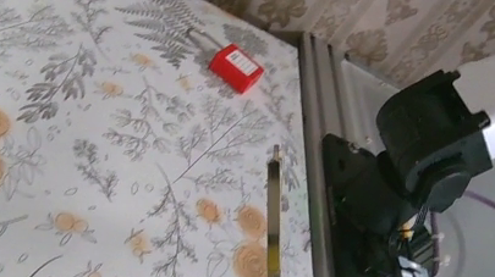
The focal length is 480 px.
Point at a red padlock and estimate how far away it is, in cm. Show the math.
Position in the image: (231, 64)
Edge pixels: (210, 70), (231, 44)
Span in pixels = √((231 - 210)² + (70 - 44)²) = 33 px
Physical span ≈ 3.6 cm
Depth = focal length × physical span / span in pixels = 480 × 3.6 / 33 = 52.4 cm
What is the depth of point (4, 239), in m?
0.27
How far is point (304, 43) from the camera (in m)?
0.64
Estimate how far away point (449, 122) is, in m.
0.35
